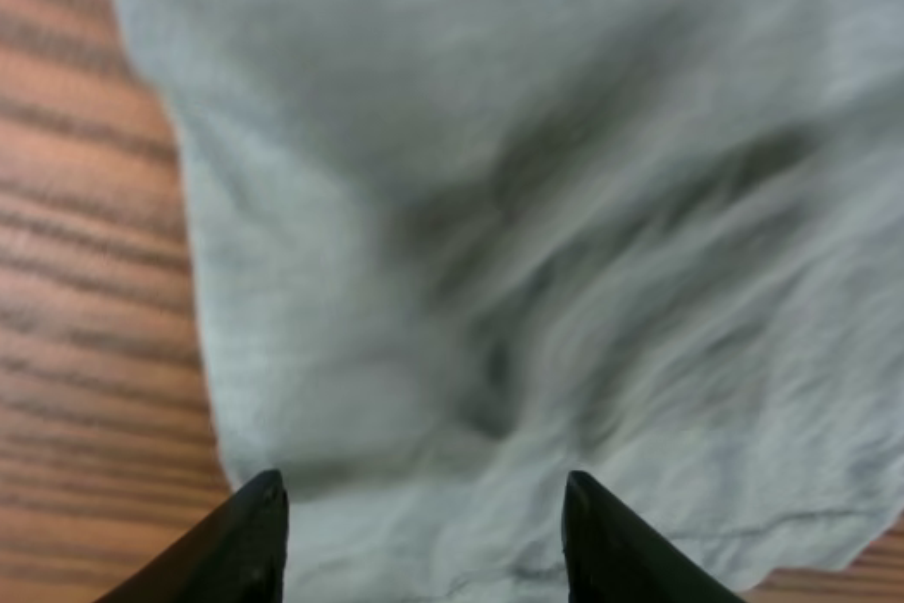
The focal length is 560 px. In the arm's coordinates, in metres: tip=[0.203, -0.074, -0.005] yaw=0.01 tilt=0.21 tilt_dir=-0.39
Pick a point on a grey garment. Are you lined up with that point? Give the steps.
Grey garment: pixel (584, 212)
Where the gripper would land: (414, 454)
Error right in the image ≈ 0.025 m
Error up in the image ≈ 0.047 m
Image right, in the arm's axes = (cos(yaw), sin(yaw)) = (cos(0.01), sin(0.01)) = (1.000, 0.010)
Image up, in the arm's axes = (-sin(yaw), cos(yaw)) = (-0.010, 1.000)
Move = error right · image right + error up · image up = 0.025 · (1.000, 0.010) + 0.047 · (-0.010, 1.000) = (0.025, 0.047) m
New position = tip + move = (0.203, -0.074) + (0.025, 0.047) = (0.228, -0.027) m
Distance to move = √(0.025² + 0.047²) = 0.053 m
Lined up (within 0.02 m)? 0.053 ≥ 0.02, so no
